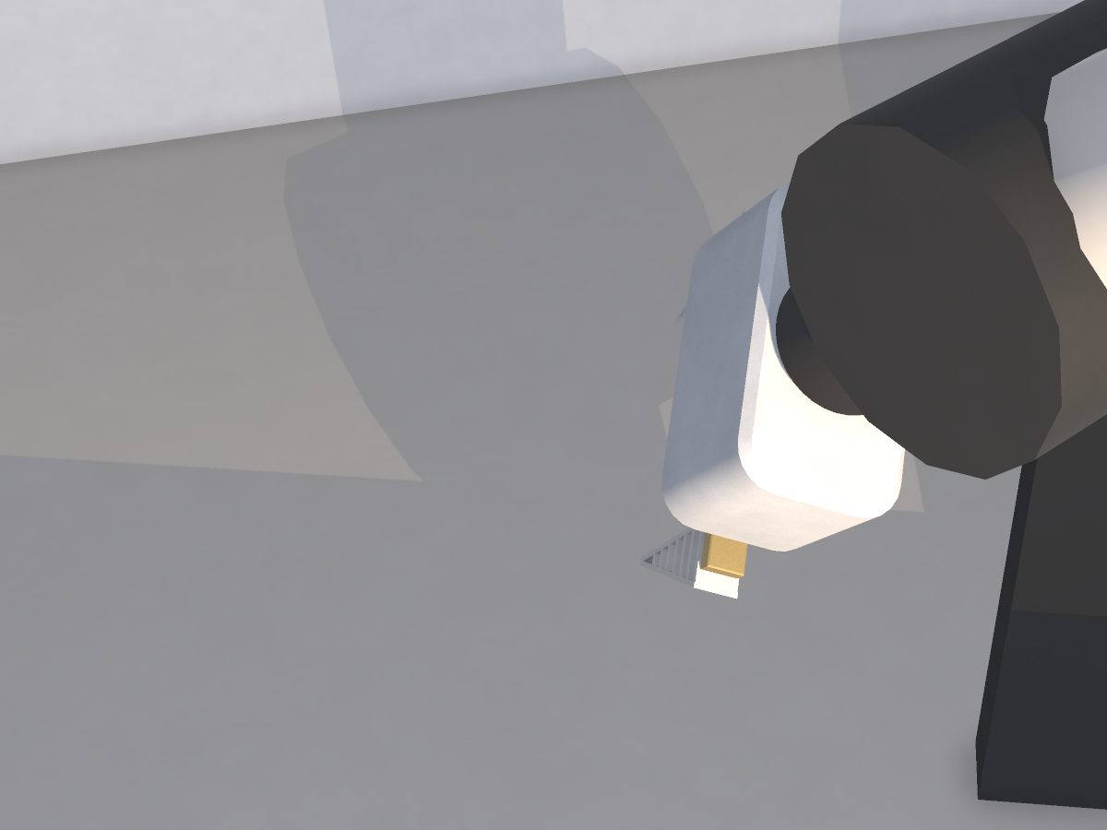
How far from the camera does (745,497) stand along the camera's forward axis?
645 mm

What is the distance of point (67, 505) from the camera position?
2572 millimetres

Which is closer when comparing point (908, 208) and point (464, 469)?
point (908, 208)

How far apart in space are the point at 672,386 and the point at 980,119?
2202 mm

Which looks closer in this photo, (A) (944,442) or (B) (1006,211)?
(B) (1006,211)

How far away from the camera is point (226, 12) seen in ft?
9.960

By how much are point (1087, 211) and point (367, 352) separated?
231.8 cm

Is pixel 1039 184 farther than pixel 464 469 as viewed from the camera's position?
No

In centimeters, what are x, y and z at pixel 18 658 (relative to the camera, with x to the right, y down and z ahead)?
(-61.6, 28.0, 238.8)

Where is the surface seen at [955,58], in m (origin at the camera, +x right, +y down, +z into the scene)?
(0.632, -0.561, 3.260)

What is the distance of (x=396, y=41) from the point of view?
312.9cm

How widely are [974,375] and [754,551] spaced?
6.467 feet

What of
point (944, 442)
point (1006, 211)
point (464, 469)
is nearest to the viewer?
point (1006, 211)

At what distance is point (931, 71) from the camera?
10.614 ft

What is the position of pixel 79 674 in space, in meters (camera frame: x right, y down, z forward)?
(-0.541, 0.297, 2.367)

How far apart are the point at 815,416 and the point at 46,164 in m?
2.642

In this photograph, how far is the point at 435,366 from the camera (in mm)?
2748

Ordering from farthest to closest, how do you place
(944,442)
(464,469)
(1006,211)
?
1. (464,469)
2. (944,442)
3. (1006,211)

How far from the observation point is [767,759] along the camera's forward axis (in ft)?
7.374

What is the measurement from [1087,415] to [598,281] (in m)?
2.363

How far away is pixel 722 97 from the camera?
10.496 feet

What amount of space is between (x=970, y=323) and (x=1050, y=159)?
0.045 m

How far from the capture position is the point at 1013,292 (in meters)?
0.494
